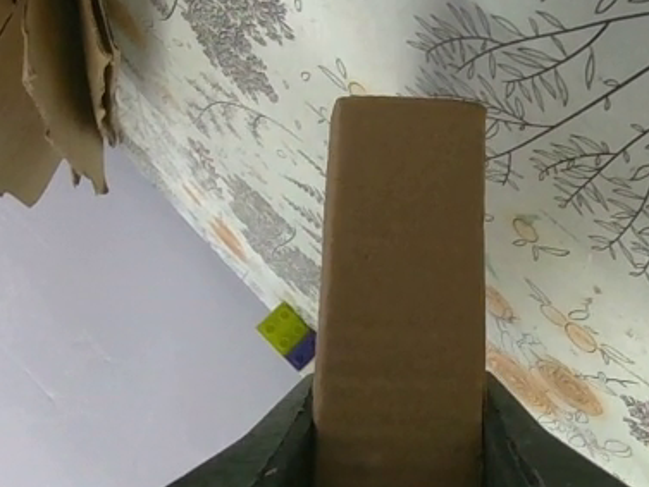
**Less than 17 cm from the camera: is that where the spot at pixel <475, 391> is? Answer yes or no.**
Yes

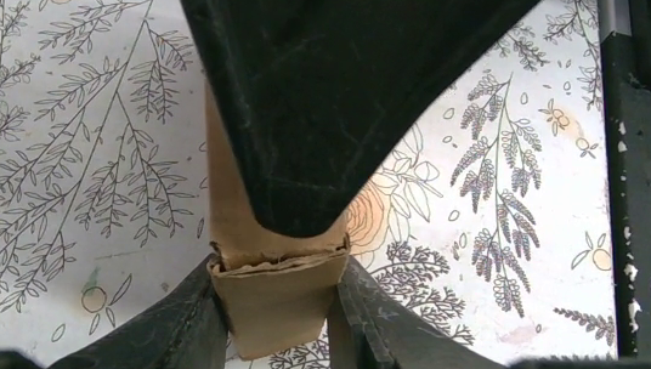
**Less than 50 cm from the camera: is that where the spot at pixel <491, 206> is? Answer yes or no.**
Yes

